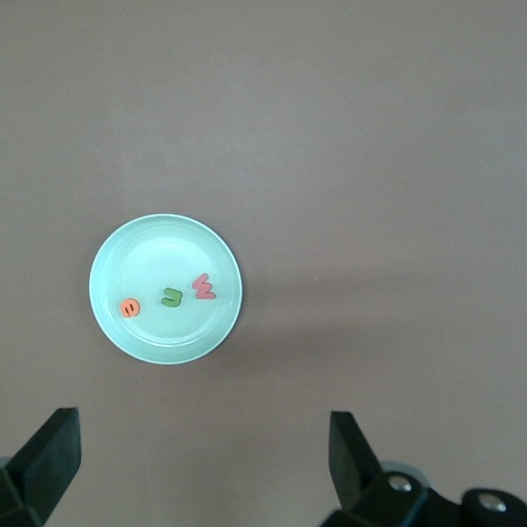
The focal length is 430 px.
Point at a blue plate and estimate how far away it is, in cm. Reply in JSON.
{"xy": [166, 288], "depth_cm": 57.0}
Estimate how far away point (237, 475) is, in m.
0.605
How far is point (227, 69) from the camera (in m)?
0.538
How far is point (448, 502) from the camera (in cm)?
10.6
